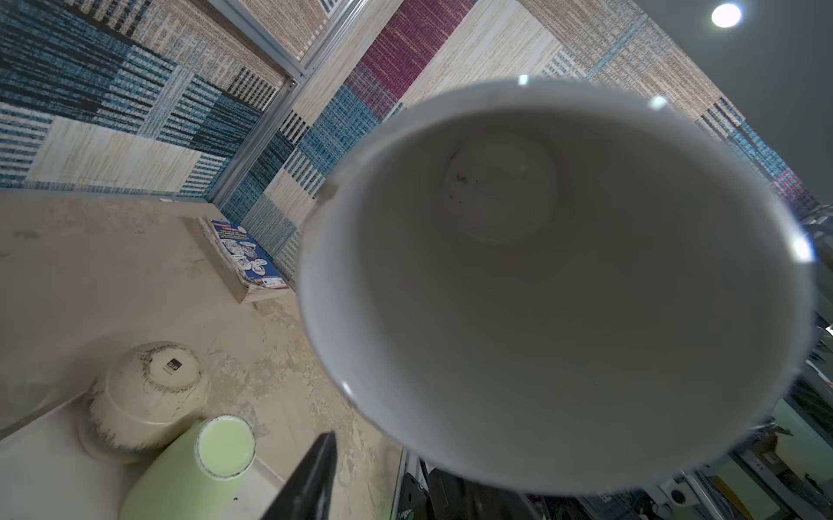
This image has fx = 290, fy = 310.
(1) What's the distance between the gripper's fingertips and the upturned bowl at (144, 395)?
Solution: 305 mm.
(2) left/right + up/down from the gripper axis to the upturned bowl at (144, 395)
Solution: Left: 235 mm, then down: 147 mm.
